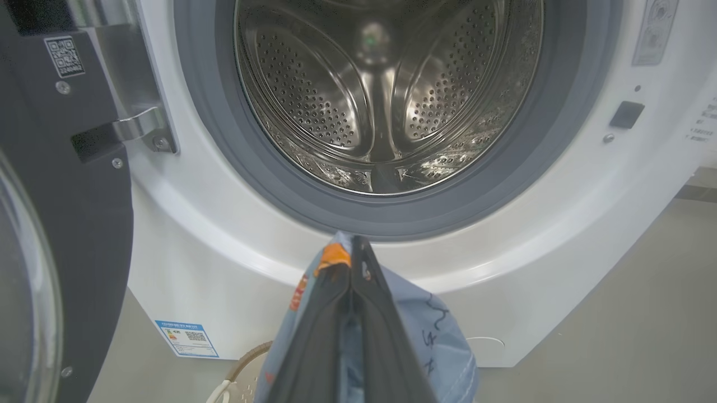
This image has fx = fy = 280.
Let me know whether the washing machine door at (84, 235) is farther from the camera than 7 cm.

Yes

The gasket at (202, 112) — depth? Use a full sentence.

Looking through the camera, the gasket at (202, 112) is about 8.5 in away.

